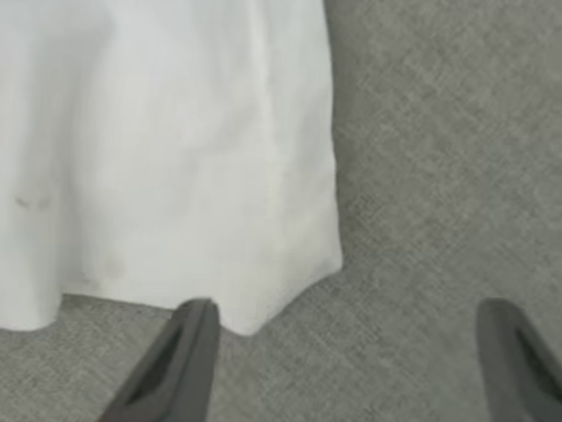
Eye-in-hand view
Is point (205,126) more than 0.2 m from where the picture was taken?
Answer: no
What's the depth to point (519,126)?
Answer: 0.162 m
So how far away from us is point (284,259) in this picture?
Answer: 0.151 m
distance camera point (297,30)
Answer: 0.148 m
